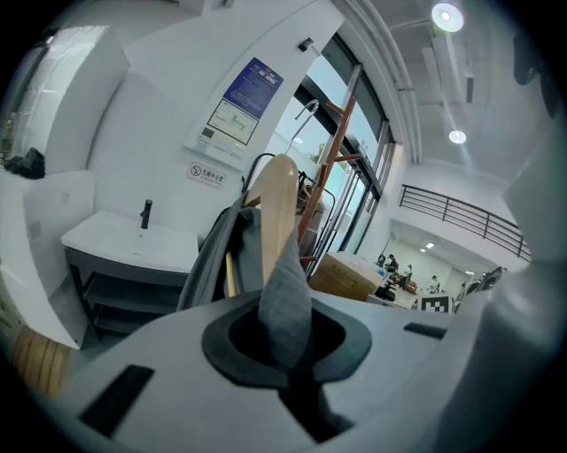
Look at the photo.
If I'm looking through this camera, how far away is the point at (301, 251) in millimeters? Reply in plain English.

Roughly 1175 mm.

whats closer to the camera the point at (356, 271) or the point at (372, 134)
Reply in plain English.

The point at (356, 271) is closest.

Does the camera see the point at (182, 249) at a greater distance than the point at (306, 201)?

No

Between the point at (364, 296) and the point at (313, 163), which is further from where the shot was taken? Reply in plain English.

The point at (313, 163), by depth.

